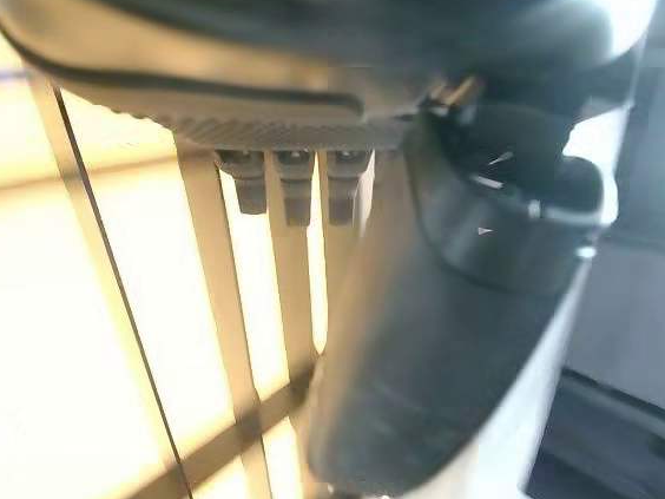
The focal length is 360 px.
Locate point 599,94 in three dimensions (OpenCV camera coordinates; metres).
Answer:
(0.034, -0.020, 0.044)

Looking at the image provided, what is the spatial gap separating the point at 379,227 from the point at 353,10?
0.094 feet

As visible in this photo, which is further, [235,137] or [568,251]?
[235,137]

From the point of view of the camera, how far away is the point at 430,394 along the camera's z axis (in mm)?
57

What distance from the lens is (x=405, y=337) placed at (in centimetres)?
5.7

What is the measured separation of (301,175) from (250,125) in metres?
0.072

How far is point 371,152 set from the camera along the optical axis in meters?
0.102

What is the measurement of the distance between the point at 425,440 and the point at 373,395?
1.1 centimetres

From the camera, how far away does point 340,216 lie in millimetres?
158

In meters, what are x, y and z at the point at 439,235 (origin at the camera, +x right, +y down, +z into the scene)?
(0.015, -0.002, 0.050)

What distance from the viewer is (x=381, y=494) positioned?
0.224 feet

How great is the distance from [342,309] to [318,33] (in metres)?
0.042

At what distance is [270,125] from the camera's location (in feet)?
0.210

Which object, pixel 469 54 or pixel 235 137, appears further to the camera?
pixel 235 137

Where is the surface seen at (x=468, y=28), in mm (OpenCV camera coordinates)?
(16, -26, 42)

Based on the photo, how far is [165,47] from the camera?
1.72 inches

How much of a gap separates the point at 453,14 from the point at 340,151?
0.054 m

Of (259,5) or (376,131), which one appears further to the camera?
(376,131)

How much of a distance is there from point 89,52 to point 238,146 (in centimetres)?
3.7

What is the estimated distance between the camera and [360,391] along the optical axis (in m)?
0.062

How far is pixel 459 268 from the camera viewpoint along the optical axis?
0.165ft
